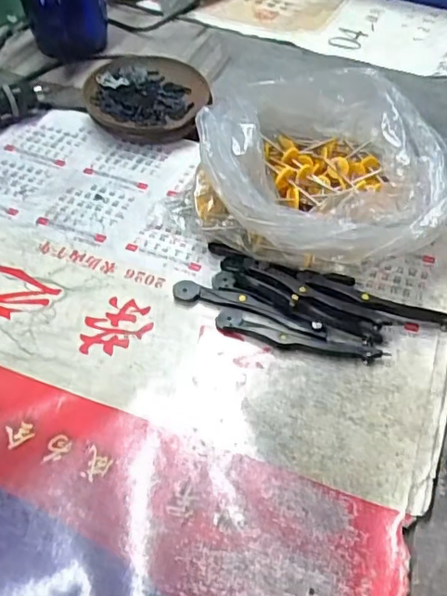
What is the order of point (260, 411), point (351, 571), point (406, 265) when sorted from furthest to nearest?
1. point (406, 265)
2. point (260, 411)
3. point (351, 571)

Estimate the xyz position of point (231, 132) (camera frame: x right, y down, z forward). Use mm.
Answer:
(5, -112, 391)

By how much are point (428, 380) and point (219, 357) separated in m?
0.137

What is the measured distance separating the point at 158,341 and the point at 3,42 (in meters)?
0.451

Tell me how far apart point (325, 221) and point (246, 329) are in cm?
8.9

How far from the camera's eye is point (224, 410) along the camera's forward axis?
354 millimetres

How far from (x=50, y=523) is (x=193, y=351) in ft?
0.448

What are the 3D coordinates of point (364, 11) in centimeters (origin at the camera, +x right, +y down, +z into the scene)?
(17.1, -34.5, 69.8)

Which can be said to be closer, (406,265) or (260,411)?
(260,411)

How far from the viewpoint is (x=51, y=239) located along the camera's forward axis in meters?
0.452

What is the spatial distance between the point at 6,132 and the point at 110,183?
13.0 cm

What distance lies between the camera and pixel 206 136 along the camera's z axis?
405mm

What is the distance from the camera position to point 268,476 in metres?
0.323

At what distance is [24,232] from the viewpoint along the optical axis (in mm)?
459

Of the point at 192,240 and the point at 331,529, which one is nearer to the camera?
the point at 331,529

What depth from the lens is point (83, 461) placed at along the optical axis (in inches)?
13.07

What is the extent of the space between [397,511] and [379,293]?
0.161 metres

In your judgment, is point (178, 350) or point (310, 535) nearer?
point (310, 535)

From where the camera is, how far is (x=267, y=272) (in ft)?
1.338

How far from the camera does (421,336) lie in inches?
15.10

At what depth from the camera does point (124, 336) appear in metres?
0.393

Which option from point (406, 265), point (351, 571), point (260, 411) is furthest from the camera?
point (406, 265)

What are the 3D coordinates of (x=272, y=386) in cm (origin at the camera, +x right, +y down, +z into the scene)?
(3.1, 5.7, 36.5)
